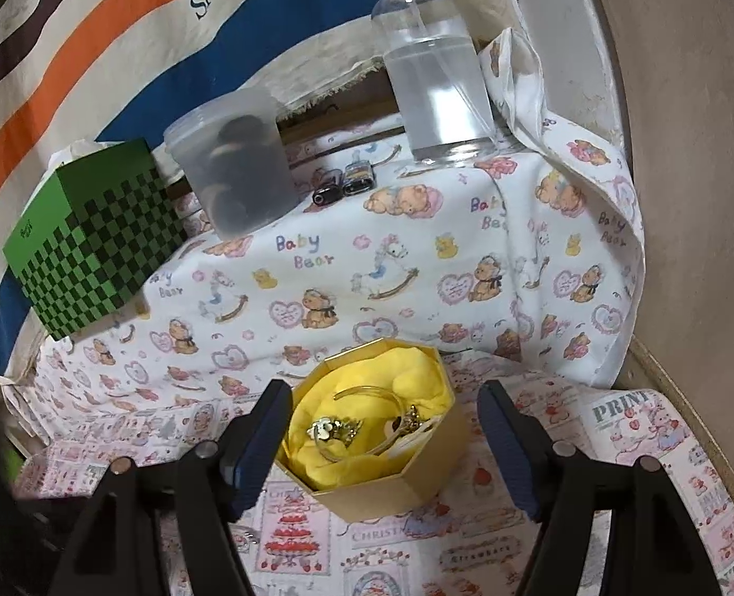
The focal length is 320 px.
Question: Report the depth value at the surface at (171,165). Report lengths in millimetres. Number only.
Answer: 272

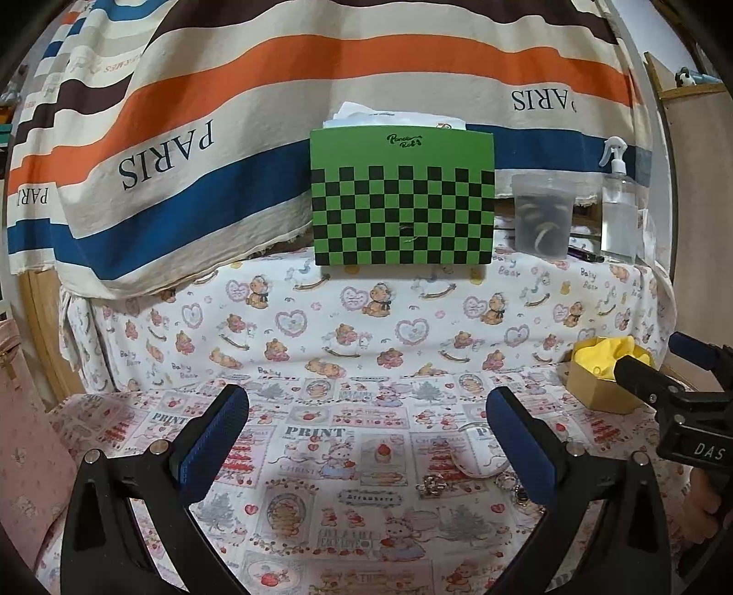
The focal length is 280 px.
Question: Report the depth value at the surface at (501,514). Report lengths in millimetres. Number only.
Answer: 138

